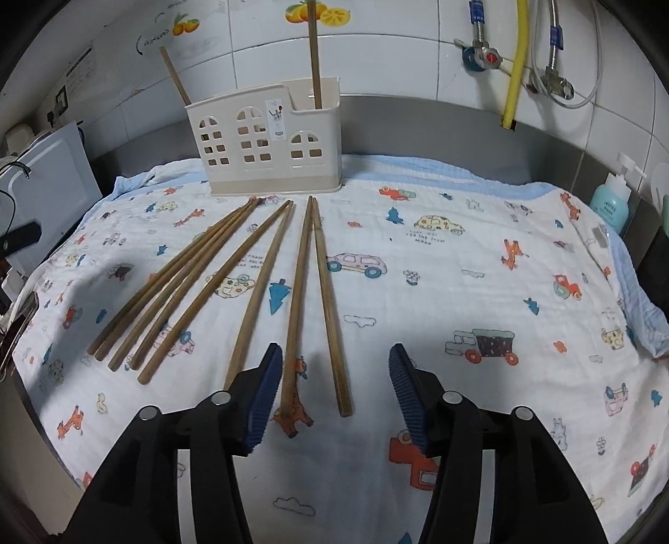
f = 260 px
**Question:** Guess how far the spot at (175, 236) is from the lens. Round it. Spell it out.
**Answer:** twenty-seven centimetres

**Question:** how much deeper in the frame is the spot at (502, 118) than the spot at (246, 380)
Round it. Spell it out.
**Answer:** nineteen centimetres

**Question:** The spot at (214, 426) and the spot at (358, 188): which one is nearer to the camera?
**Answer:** the spot at (214, 426)

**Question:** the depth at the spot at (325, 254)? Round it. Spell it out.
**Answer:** twenty-two centimetres

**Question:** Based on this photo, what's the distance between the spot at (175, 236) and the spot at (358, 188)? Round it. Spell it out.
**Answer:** twenty-four centimetres

